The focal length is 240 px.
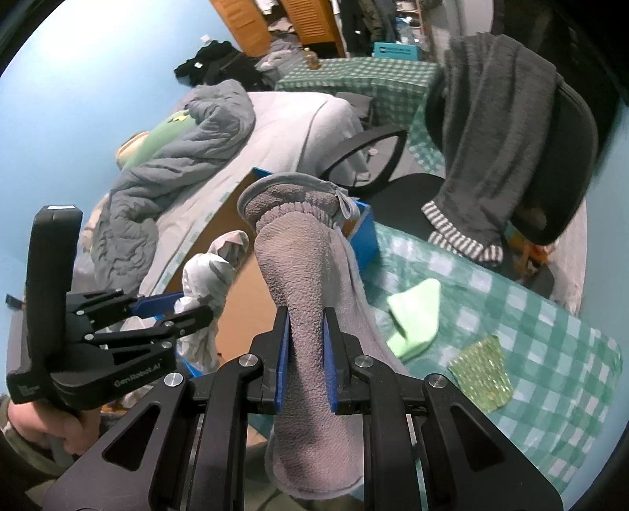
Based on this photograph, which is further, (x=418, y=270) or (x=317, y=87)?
(x=317, y=87)

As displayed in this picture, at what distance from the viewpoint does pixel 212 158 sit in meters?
1.011

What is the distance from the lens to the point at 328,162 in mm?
575

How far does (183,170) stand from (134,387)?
3.582 ft

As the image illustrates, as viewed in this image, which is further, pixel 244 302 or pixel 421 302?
pixel 244 302

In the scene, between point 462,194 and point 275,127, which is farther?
point 275,127

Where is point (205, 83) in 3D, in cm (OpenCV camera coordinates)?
(-76.9, -131.8, 141.5)

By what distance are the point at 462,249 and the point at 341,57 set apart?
7.002 feet

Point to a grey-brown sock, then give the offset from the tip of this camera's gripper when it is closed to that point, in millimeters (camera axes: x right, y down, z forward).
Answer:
(303, 275), offset (-2, -26, -4)

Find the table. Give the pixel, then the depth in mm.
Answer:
(511, 283), 259 mm

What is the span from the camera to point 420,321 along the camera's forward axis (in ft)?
0.925

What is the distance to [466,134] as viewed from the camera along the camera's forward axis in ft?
1.350

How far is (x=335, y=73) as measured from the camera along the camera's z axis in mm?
1306

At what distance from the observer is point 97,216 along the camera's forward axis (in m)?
1.295

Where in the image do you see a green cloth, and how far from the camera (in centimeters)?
(417, 318), 28.5 centimeters

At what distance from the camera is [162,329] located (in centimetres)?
13.6

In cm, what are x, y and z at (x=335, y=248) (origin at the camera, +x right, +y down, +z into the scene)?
(1.8, -0.4, 14.1)

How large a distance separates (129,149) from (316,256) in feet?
6.177

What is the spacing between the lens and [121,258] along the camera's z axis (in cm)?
94.6

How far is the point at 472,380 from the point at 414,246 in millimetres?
216
